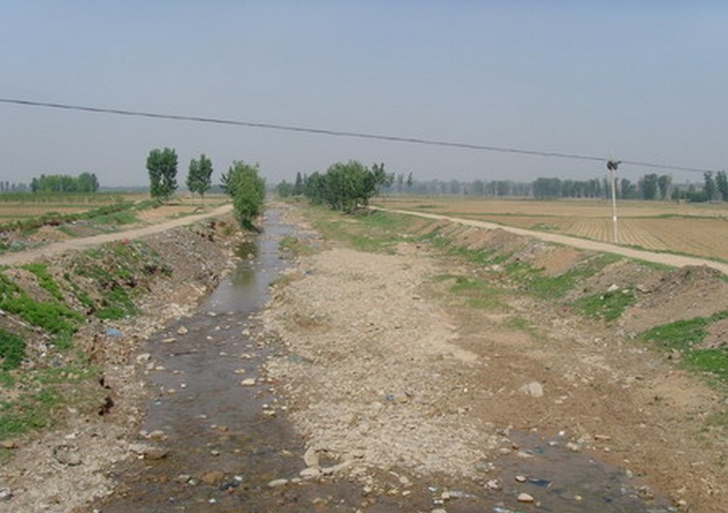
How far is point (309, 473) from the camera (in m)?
10.227
